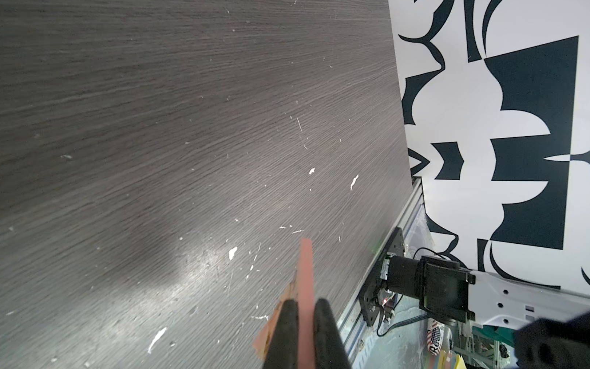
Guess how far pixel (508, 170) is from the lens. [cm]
54.2 cm
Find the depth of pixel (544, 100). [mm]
459 mm
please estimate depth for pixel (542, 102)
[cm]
46.3 cm
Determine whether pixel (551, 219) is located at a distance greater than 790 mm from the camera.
no
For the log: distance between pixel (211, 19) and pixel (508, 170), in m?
0.659 m
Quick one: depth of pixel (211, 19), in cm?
20.0 cm
